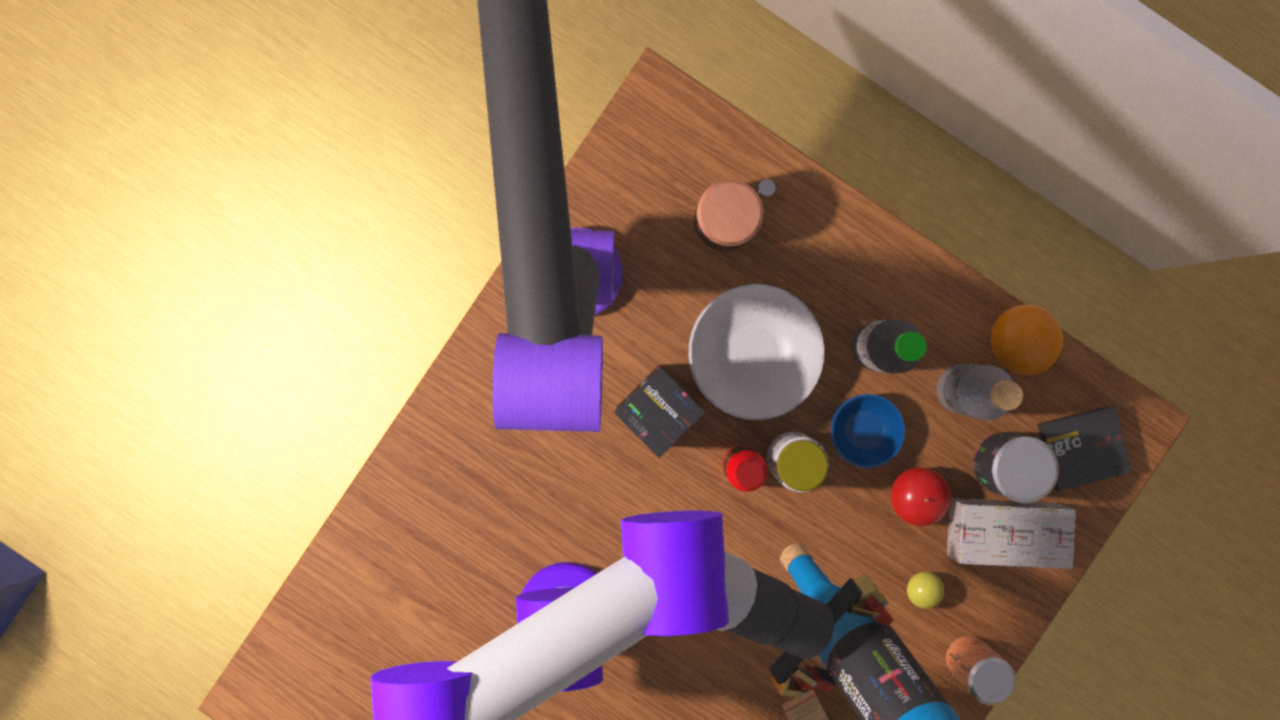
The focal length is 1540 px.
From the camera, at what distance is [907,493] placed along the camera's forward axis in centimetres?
177.2

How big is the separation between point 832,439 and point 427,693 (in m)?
0.703

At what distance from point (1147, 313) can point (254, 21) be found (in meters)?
1.481

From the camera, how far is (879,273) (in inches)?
71.95

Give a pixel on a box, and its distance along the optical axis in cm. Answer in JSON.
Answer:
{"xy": [659, 411], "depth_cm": 163.3}

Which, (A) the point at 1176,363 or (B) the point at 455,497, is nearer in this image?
(B) the point at 455,497

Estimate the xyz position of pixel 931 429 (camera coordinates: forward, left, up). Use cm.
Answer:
(182.9, -34.6, -8.2)

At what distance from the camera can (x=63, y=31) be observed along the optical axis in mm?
2427

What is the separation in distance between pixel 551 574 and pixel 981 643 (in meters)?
0.505

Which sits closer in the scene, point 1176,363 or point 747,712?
point 747,712

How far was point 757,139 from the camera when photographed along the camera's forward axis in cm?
182.6

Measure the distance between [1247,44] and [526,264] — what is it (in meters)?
1.611

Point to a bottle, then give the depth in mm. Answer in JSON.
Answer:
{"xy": [745, 468], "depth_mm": 1695}

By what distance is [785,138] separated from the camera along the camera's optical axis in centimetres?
242.9

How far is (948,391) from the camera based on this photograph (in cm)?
175.8

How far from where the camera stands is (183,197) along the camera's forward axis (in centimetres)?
242.9

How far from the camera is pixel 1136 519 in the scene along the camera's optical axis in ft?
7.988

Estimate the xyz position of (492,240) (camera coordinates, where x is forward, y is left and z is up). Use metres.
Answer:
(2.430, 0.233, 0.188)

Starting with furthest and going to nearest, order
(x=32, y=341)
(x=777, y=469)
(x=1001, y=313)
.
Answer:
(x=32, y=341)
(x=1001, y=313)
(x=777, y=469)
